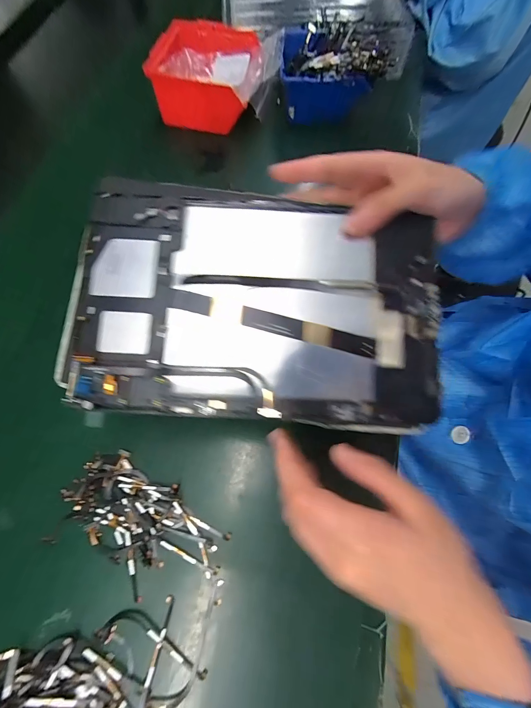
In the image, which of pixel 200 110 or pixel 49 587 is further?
pixel 200 110

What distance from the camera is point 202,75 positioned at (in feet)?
1.330

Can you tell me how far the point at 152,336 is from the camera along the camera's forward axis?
201 mm

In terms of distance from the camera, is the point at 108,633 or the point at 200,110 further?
the point at 200,110

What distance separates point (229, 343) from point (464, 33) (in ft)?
2.049

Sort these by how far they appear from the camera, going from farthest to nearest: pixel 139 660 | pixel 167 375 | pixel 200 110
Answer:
pixel 200 110 > pixel 139 660 > pixel 167 375

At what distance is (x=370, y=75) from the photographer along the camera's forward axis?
36.3 centimetres

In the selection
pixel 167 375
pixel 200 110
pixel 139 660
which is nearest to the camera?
pixel 167 375

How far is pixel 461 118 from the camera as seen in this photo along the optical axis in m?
0.605

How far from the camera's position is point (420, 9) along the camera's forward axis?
454 millimetres

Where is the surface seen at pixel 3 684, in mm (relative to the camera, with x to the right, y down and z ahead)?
(-181, 229, 208)

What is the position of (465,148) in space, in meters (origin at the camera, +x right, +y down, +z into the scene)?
(0.449, -0.460, 0.672)

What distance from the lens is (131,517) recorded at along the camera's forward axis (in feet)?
0.824

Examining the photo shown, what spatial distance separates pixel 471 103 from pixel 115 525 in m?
0.876

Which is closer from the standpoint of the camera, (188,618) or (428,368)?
(428,368)

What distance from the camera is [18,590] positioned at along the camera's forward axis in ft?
0.768

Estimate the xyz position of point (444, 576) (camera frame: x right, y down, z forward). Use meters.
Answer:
(0.095, 0.118, 0.158)

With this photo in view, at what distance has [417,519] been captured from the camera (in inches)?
6.50

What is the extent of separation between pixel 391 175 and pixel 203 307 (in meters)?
0.162

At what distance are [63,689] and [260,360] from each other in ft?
0.874

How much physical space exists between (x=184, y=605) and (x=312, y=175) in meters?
0.339

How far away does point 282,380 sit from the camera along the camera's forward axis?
7.89 inches

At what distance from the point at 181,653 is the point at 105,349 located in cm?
22.7
